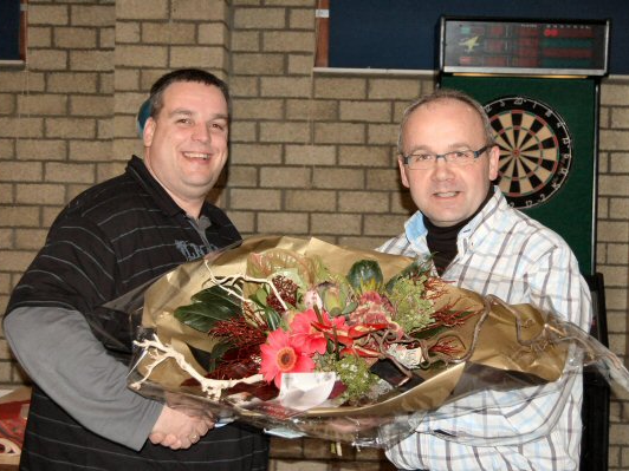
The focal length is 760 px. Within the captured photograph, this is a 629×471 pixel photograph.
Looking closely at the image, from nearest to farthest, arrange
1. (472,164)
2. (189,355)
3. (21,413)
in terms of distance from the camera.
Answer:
1. (189,355)
2. (472,164)
3. (21,413)

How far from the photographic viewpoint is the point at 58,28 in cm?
414

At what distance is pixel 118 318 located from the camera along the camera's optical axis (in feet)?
5.06

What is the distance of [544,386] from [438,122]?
2.46 feet

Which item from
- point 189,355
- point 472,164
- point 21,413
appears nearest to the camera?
point 189,355

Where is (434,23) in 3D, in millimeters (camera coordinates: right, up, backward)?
(654, 1160, -4126)

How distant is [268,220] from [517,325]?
287cm

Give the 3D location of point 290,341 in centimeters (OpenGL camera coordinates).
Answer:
(-4, -18, -129)

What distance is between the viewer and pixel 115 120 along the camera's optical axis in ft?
12.5

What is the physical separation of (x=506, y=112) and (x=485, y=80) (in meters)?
0.19

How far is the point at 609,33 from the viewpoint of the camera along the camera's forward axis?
11.5ft

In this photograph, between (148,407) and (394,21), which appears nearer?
(148,407)

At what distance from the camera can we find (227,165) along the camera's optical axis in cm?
410

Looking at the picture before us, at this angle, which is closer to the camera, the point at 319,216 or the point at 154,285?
the point at 154,285

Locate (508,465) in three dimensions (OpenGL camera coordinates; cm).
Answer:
(42, -50, -165)

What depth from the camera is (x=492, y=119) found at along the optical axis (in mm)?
3656

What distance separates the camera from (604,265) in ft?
13.3

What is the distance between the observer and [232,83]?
4.08 metres

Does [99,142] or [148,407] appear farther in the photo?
[99,142]

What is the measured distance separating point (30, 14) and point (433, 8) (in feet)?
7.19

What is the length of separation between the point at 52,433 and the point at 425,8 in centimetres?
309

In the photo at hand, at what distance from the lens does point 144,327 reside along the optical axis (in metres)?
1.46

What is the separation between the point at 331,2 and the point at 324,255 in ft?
9.65
